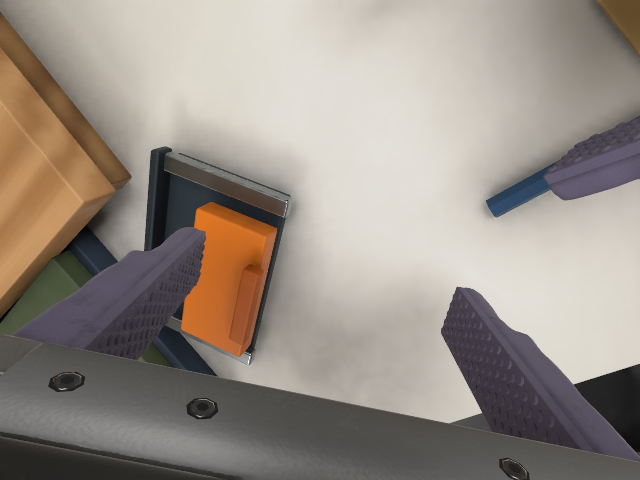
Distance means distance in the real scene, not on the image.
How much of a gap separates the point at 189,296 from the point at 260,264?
0.223 ft

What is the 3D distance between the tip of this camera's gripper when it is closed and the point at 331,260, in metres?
0.11

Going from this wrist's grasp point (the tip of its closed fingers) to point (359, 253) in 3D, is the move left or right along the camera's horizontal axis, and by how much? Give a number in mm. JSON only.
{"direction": "right", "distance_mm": 24}

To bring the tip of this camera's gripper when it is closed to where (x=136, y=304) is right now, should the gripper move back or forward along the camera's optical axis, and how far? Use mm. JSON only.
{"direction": "back", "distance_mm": 71}

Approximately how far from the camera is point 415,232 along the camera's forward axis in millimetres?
264

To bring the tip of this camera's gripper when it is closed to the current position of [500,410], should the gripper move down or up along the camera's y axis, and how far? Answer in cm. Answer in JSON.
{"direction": "down", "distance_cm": 3.3}

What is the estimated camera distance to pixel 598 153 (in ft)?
0.38

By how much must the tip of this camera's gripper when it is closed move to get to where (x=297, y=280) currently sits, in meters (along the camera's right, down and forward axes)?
(-0.020, 0.011, 0.123)

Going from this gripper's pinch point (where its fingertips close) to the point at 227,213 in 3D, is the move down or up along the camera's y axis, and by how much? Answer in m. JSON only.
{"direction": "up", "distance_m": 0.037}

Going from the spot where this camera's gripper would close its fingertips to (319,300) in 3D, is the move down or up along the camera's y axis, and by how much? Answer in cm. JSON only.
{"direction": "down", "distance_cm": 2.5}

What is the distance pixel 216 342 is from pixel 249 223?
0.10 meters

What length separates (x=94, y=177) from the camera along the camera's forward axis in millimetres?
283

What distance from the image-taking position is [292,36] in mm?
244

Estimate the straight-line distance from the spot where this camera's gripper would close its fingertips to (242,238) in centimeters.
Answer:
9.9

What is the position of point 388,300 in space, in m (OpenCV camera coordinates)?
(0.047, 0.042, 0.288)

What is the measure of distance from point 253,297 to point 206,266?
4.2 cm

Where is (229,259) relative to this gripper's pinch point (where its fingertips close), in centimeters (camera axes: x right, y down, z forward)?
(-6.3, -0.6, 9.1)

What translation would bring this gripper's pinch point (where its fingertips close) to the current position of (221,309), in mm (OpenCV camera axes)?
(-73, 30, 110)

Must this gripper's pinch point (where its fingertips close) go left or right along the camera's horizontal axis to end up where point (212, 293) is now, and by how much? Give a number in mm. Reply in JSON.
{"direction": "left", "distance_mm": 78}

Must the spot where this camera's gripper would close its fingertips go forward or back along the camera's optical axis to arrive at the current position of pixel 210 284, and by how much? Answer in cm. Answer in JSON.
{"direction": "forward", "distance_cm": 10.5}
